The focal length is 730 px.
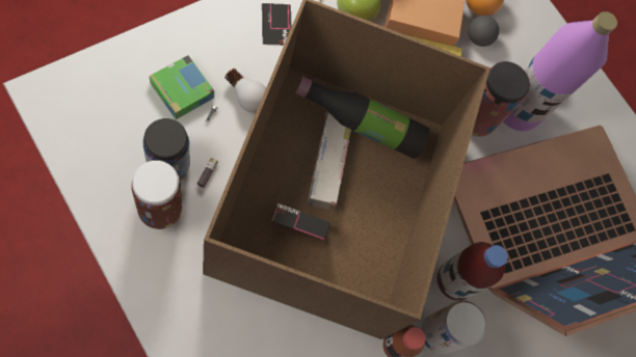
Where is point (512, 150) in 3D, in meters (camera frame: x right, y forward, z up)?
(0.346, 1.293, 0.049)

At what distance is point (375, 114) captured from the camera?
118.8 centimetres

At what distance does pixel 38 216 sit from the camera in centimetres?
177.0

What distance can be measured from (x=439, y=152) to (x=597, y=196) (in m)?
0.305

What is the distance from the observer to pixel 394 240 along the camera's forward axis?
1.214 metres

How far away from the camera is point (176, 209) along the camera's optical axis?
110.5 cm

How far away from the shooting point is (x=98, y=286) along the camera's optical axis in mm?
1738

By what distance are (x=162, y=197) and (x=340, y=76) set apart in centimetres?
39.5

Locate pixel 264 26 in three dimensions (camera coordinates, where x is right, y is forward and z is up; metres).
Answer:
(-0.096, 1.311, 0.274)

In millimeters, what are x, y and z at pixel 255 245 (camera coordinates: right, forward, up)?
(-101, 1176, -107)

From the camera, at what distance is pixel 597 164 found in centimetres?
131.0

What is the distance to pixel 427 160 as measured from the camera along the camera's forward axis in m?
1.271

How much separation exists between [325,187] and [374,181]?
10.1 centimetres

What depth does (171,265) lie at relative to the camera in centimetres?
114.8

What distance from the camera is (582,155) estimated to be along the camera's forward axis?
51.65 inches

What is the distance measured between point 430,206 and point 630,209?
41.1 centimetres
